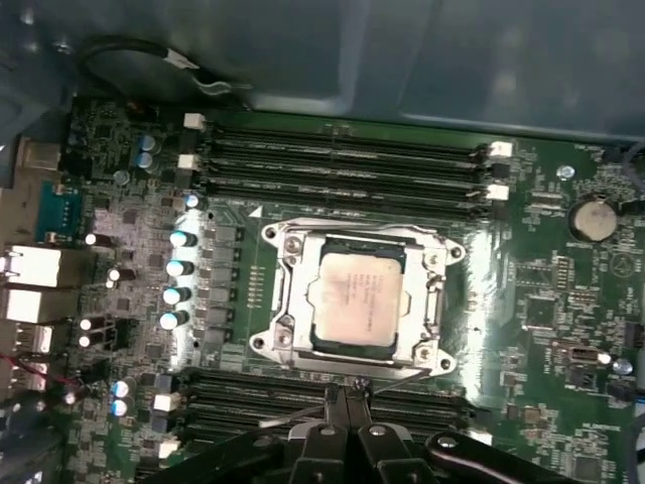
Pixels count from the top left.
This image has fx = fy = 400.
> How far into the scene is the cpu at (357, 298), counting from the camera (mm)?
195 millimetres.
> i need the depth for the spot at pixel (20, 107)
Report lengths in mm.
152 millimetres.
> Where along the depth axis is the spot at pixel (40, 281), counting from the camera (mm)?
178 millimetres.
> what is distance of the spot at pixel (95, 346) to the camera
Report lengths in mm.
206 millimetres.
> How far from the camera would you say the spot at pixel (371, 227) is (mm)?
203 millimetres.
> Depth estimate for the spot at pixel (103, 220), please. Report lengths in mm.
209 millimetres.
